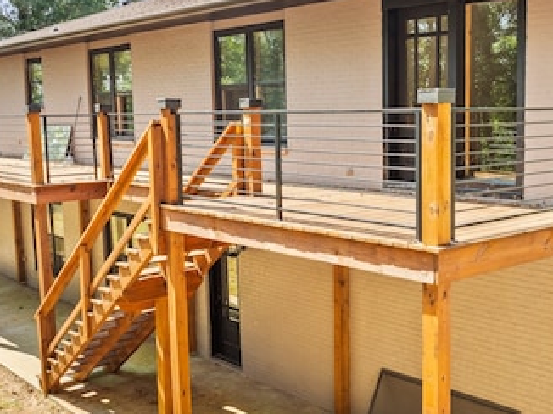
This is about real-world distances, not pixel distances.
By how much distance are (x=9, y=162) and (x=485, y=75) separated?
36.8 ft

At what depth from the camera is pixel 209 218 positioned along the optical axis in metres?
7.36

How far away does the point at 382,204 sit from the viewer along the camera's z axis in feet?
24.4

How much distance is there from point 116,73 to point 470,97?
798cm

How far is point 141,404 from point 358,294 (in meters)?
3.59

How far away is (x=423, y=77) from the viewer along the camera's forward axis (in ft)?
27.7

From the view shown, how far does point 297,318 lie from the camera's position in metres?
10.1

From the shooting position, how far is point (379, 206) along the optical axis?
7.28 m

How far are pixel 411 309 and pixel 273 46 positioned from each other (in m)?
4.34

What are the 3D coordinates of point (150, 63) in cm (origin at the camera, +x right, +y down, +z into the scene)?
(-214, -245, 1265)

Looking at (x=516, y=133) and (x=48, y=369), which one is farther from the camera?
(x=48, y=369)

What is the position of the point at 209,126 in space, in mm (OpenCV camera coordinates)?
(-1045, -1273, 11620)

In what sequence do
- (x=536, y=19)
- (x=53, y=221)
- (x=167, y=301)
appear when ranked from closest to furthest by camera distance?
(x=536, y=19), (x=167, y=301), (x=53, y=221)

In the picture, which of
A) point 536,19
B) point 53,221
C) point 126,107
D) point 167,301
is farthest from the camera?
point 53,221

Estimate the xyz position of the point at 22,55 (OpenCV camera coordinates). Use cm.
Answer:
(-570, -343, 1698)

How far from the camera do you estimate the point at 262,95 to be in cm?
1072

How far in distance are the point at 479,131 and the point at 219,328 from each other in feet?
18.8

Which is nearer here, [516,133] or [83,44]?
[516,133]

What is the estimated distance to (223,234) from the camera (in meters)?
7.23

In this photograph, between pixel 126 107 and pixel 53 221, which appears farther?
pixel 53 221

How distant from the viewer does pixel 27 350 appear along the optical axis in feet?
42.1

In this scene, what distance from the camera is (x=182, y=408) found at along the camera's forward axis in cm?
807

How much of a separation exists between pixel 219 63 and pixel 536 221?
650 cm
